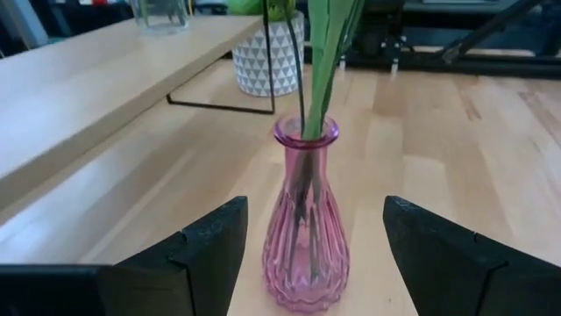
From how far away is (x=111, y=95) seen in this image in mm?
196

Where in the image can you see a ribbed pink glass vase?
[306, 223]

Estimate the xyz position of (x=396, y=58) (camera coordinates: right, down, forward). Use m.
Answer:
(0.237, -0.213, 0.589)

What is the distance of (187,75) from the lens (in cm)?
24.1

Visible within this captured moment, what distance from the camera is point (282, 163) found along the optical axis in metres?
0.369

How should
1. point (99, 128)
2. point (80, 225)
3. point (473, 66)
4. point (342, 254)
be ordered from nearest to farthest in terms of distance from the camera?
point (99, 128) → point (342, 254) → point (80, 225) → point (473, 66)

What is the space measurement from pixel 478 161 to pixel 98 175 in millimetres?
484

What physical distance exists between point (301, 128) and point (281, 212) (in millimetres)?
64

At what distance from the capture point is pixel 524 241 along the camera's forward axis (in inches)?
10.22

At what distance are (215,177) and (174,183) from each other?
49 mm

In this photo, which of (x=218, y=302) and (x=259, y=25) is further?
(x=259, y=25)

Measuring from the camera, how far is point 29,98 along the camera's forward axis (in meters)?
0.198

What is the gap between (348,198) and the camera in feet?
1.027

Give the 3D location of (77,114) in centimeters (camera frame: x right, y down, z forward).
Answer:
(-12.8, -2.9, 17.5)

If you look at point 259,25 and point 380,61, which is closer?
point 259,25

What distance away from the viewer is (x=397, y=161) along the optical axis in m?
0.360

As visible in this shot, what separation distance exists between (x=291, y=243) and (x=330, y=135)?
0.083 metres

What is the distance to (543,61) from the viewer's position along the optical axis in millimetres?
544
